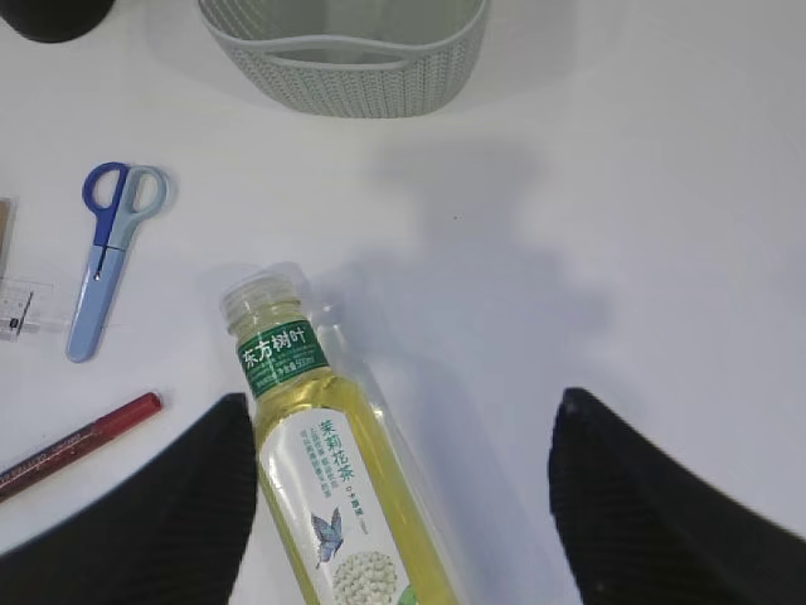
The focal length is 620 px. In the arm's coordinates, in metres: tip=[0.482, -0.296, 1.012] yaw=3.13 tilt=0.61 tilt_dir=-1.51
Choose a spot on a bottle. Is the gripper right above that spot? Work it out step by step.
Bottle: at (331, 466)
Going straight down, the gripper lands at: (415, 397)
Error right in the picture ≈ -0.038 m
Error up in the picture ≈ -0.029 m
Picture right, in the arm's axes = (cos(yaw), sin(yaw)) = (cos(3.13), sin(3.13)) = (-1.000, 0.012)
Picture up, in the arm's axes = (-sin(yaw), cos(yaw)) = (-0.012, -1.000)
Move = error right × picture right + error up × picture up = -0.038 × (-1.000, 0.012) + (-0.029) × (-0.012, -1.000) = (0.038, 0.029) m
Target = tip + move = (0.482, -0.296) + (0.038, 0.029) = (0.520, -0.267) m
Length of the move = √(0.038² + 0.029²) = 0.048 m
Lined up (within 0.02 m)? 0.048 ≥ 0.02, so no
